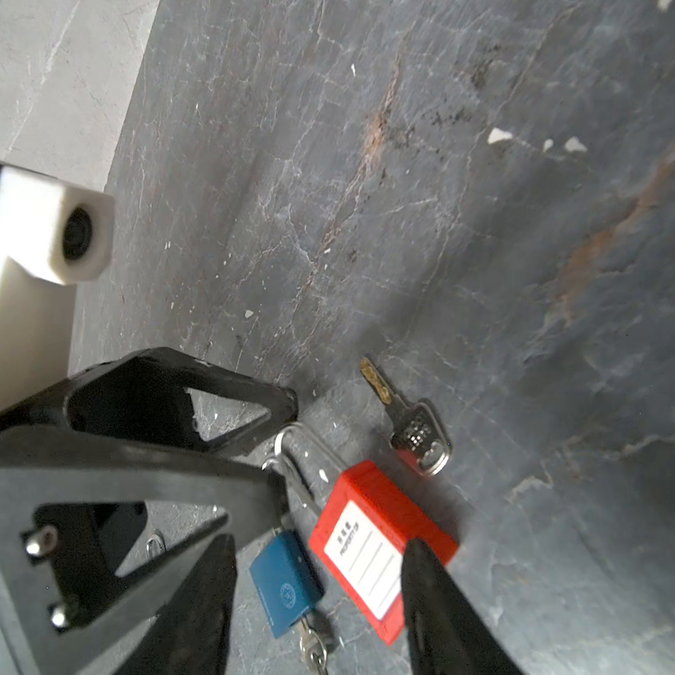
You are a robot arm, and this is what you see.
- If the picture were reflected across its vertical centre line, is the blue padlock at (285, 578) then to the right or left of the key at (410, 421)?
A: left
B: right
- B
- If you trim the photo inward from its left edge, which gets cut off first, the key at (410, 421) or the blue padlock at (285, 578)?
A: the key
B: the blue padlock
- B
